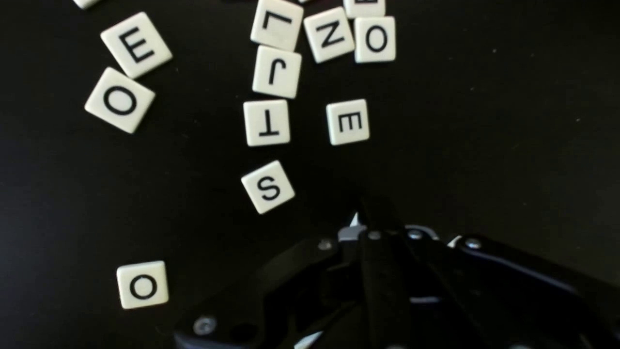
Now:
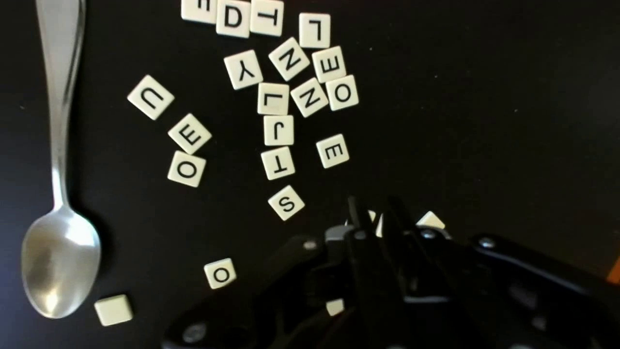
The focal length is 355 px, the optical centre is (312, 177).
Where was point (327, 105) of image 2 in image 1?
[352, 52]
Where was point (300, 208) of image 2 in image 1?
[288, 197]
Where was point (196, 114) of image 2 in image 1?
[153, 17]
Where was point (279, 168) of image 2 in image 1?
[267, 131]
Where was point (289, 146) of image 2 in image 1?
[288, 100]
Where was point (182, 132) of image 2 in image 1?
[125, 37]
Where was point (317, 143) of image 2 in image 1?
[329, 105]
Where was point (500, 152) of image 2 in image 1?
[552, 171]
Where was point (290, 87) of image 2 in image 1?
[305, 12]
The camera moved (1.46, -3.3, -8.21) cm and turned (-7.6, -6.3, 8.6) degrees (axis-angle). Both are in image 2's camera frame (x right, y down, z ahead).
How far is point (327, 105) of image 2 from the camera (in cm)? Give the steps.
Match in image 1: (352, 52)
Lens distortion: small
Without the rotation = (352, 52) rotated by (7.6, 6.3, -8.6) degrees = (371, -14)
Disparity in y = -14 - 105 = -119 px
Pixels from centre = -14 - 177 = -191 px
Depth = (focal length * move down - pixels from centre * move ahead) / disparity = (355 * (-3.3) - (-191) * (-8.21)) / (-119) = (-1171.5 - 1568.11) / (-119) = -2739.61 / (-119) = 23.0 cm
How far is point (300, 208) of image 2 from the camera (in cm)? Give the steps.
Match in image 1: (288, 197)
Lens distortion: small
Without the rotation = (288, 197) rotated by (7.6, 6.3, -8.6) degrees = (327, 150)
Disparity in y = 150 - 208 = -58 px
Pixels from centre = 150 - 177 = -27 px
Depth = (focal length * move down - pixels from centre * move ahead) / disparity = (355 * (-3.3) - (-27) * (-8.21)) / (-58) = (-1171.5 - 221.67) / (-58) = -1393.17 / (-58) = 24.0 cm
